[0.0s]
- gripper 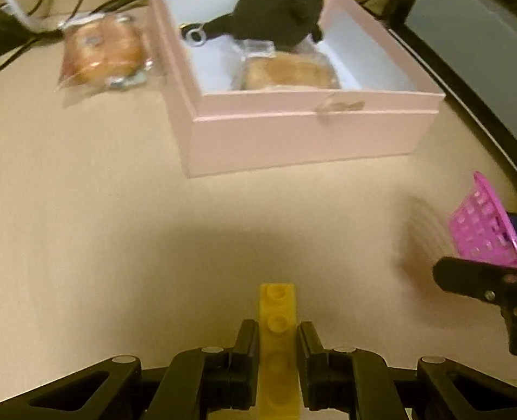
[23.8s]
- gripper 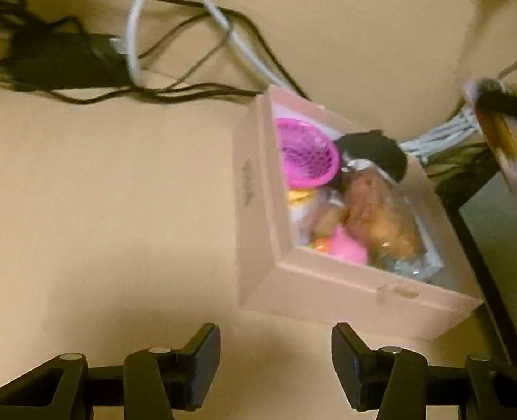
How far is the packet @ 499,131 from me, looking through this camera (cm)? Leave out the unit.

18.4

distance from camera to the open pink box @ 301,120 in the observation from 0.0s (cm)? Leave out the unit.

25.3

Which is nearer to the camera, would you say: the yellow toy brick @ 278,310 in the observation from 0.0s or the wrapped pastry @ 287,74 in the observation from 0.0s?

yellow toy brick

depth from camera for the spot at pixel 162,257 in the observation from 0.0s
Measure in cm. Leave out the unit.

22.3

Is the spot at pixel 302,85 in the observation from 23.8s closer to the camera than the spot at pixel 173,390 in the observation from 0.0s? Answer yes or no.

no

